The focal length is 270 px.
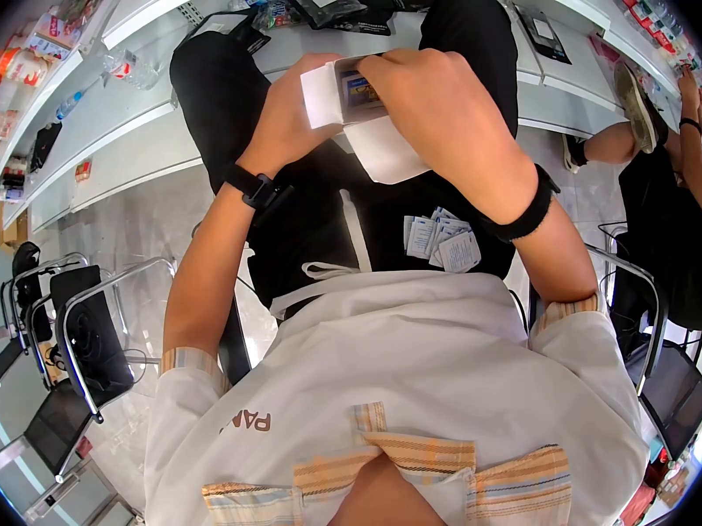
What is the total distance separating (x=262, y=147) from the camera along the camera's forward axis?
239 mm

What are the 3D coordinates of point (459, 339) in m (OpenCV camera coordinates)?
(0.114, 0.080, 0.261)

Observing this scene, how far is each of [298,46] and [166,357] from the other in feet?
2.11

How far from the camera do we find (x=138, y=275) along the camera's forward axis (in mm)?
1071

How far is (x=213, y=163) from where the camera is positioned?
13.21 inches

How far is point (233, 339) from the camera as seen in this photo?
0.34 metres

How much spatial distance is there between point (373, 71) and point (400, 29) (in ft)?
1.69

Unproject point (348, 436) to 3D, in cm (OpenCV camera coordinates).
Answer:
(-0.1, 13.6, 18.1)

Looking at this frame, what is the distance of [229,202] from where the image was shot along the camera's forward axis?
9.86 inches

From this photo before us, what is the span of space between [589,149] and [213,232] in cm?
146.0

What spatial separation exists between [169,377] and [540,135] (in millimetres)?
1467

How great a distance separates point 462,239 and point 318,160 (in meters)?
0.21

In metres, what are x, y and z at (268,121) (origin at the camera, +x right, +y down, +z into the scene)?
(-0.080, -0.137, 0.228)

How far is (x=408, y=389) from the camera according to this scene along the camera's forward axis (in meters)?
0.21

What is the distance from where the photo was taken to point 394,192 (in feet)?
1.04

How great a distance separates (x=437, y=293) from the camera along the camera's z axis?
30.6 centimetres

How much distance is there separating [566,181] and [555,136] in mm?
226

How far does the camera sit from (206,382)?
0.23m
